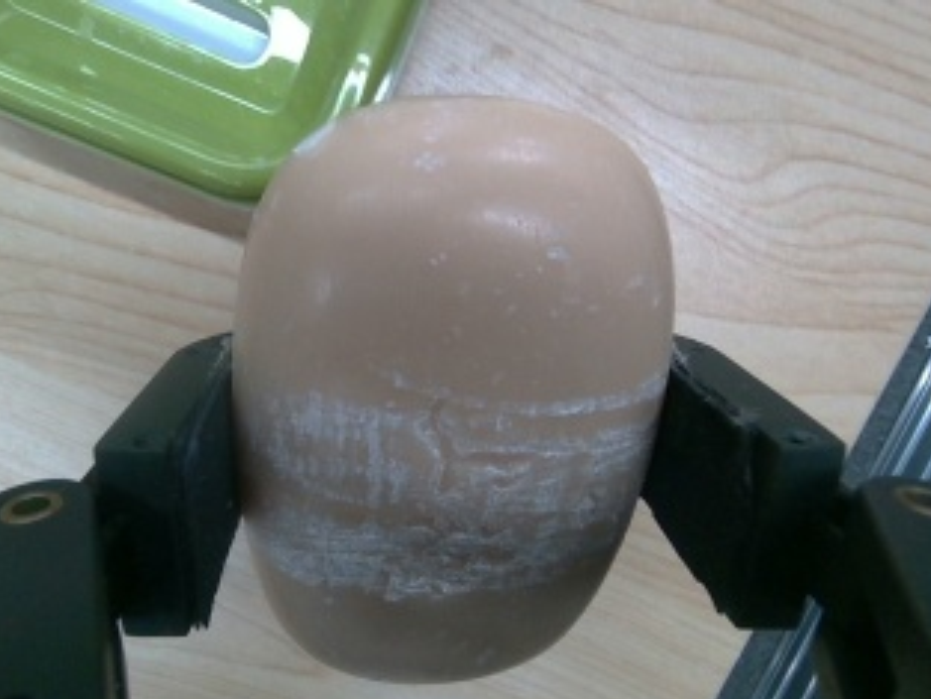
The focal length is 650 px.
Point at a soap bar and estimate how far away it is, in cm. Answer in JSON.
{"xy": [453, 310], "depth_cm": 7.2}
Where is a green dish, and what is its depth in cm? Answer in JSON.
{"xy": [188, 81], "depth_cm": 12.8}
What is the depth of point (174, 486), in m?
0.068
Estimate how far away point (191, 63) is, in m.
0.128
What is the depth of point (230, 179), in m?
0.107
